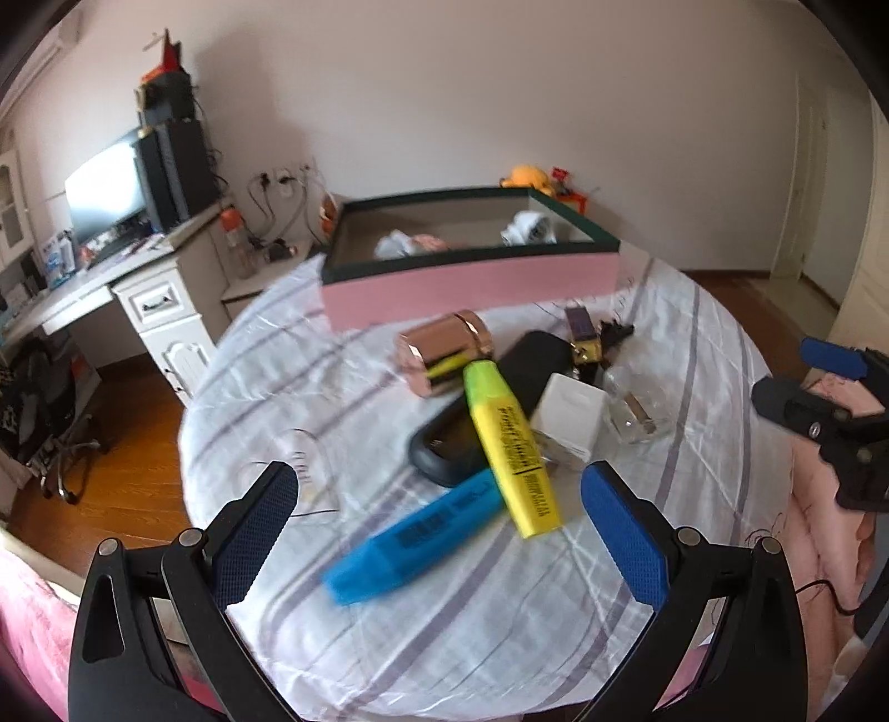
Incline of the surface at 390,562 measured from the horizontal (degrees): 20
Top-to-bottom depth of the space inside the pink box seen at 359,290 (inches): 2.0
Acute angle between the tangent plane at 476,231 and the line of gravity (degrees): 88
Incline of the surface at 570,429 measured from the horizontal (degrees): 4
